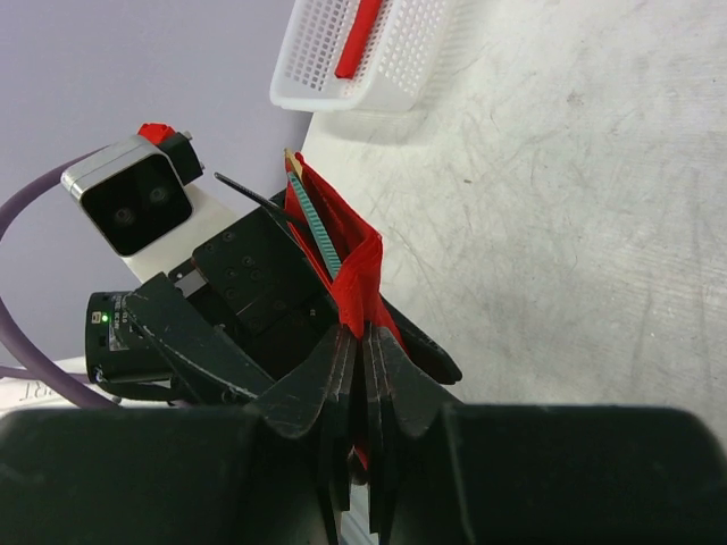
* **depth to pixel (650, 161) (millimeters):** 354
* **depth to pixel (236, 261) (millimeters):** 204
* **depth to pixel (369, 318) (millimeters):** 139
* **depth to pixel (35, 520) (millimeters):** 28
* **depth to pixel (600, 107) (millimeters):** 395
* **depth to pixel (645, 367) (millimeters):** 331
